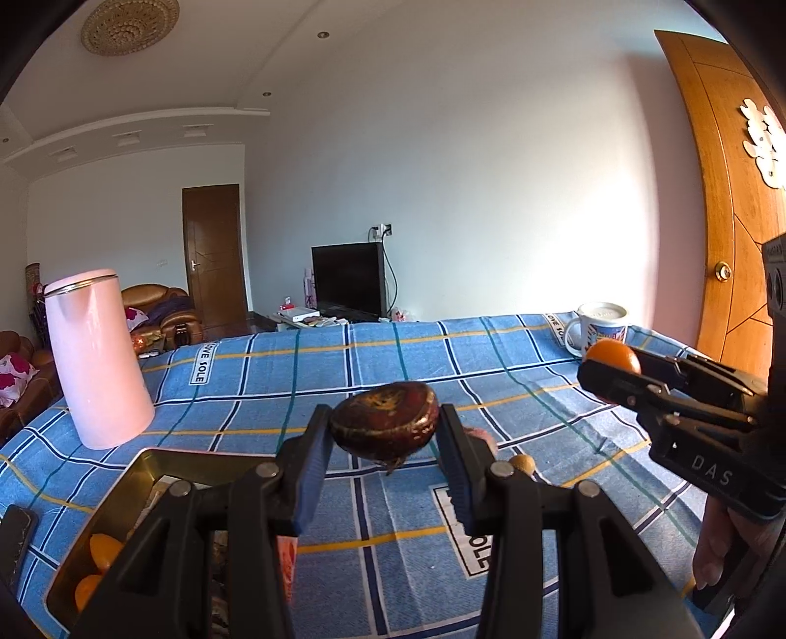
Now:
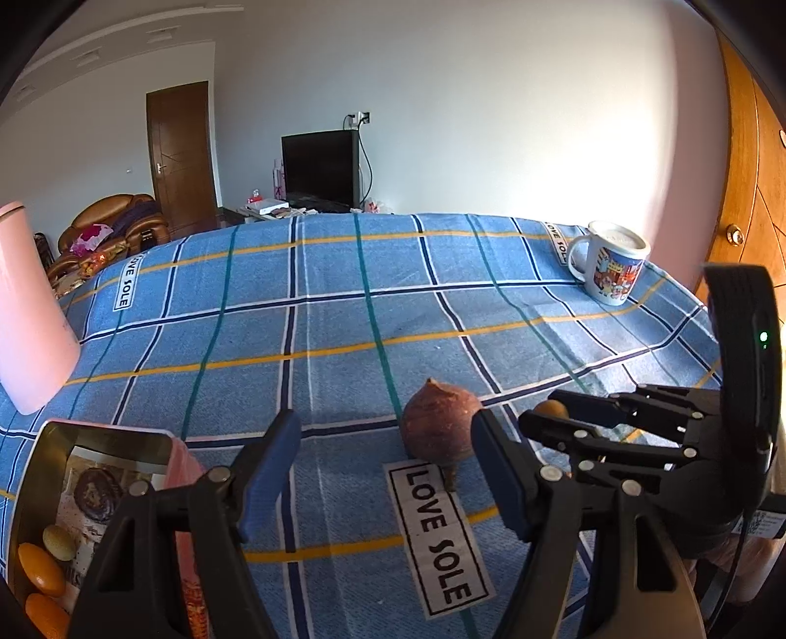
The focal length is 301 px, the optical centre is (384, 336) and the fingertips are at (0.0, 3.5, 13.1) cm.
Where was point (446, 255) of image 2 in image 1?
[466, 351]
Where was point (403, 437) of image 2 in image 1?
[442, 470]
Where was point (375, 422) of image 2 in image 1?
[420, 462]
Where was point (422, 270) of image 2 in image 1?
[448, 364]
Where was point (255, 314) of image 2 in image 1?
[320, 398]
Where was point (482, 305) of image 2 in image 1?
[495, 386]
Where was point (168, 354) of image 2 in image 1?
[249, 421]
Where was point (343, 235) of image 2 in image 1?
[385, 340]
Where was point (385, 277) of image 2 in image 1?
[420, 371]
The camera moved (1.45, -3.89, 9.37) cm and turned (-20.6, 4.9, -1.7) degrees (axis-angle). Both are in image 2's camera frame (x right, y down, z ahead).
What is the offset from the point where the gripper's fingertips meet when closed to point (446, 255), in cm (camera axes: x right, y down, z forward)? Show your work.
Same point in image 1: (466, 351)
Lens distortion: too large to triangulate
Depth ~ 35.0 cm
Right of the camera ~ 7.5 cm
Down from the camera ~ -9.8 cm
From the fingertips = (right, down, depth) - fingertips = (7.5, -9.8, 35.0) - (0.0, 3.5, 13.1) = (7.5, -13.3, 21.9) cm
Is that point where the fingertips would close? no
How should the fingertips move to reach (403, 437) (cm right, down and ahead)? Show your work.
Same point in image 1: (442, 470)
Lens distortion: too large to triangulate
Depth ~ 16.0 cm
Right of the camera ~ 1.1 cm
Down from the camera ~ 5.6 cm
From the fingertips = (right, down, depth) - fingertips = (1.1, 5.6, 16.0) - (0.0, 3.5, 13.1) = (1.1, 2.1, 2.9) cm
Is that point where the fingertips would close? no
